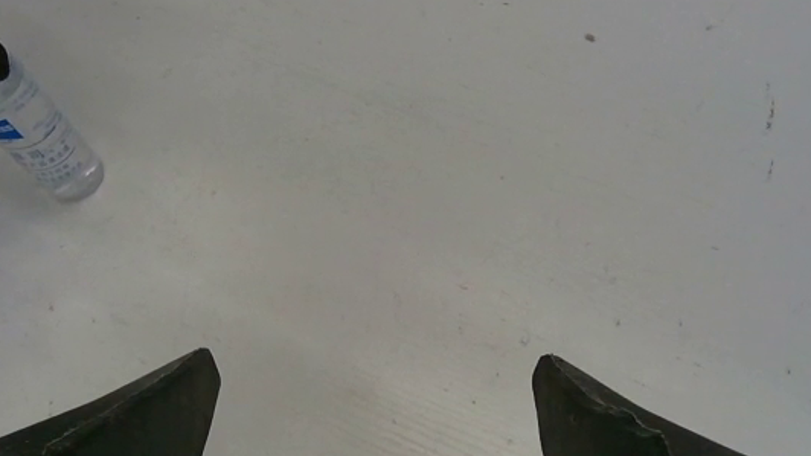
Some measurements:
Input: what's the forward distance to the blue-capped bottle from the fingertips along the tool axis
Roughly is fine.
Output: ~15 centimetres
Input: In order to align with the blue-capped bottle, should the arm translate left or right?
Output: Left
